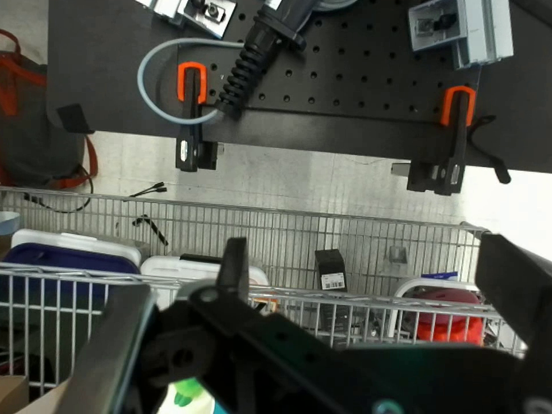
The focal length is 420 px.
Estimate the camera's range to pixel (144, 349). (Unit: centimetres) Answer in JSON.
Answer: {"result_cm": 10.1}
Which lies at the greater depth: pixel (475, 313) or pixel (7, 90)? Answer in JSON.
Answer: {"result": "pixel (7, 90)"}
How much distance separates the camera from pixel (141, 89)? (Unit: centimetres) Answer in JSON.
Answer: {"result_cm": 42.4}
